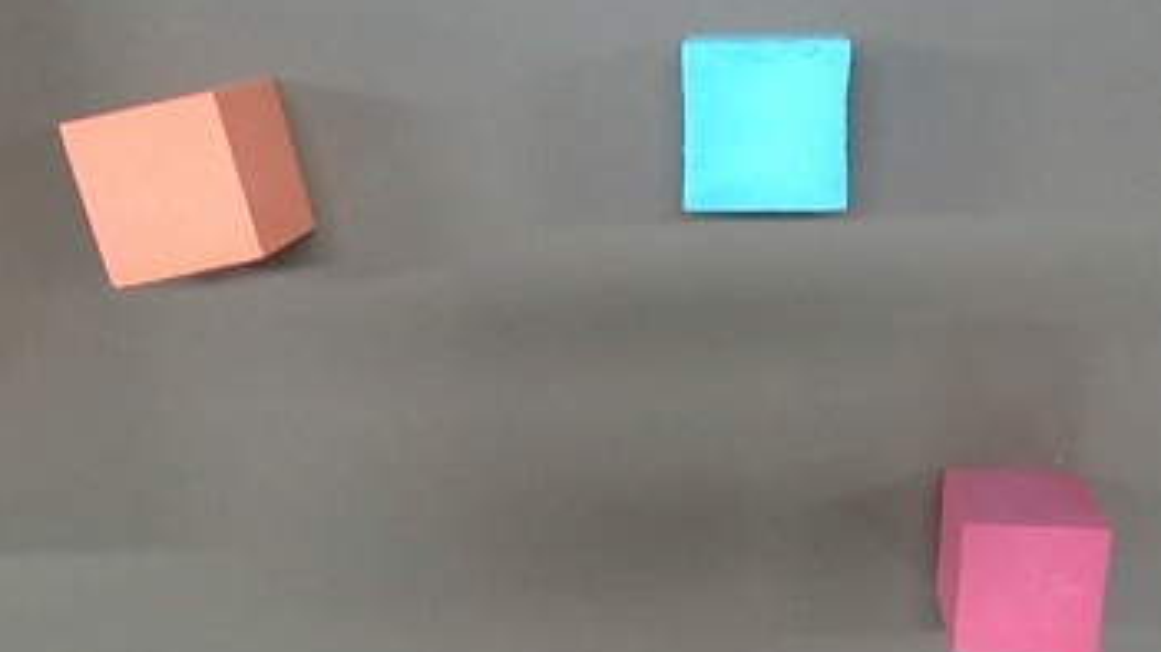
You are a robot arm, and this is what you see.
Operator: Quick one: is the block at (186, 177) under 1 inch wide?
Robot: no
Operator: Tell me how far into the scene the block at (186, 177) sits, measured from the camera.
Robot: Measured from the camera, the block at (186, 177) is 18.1 inches away.
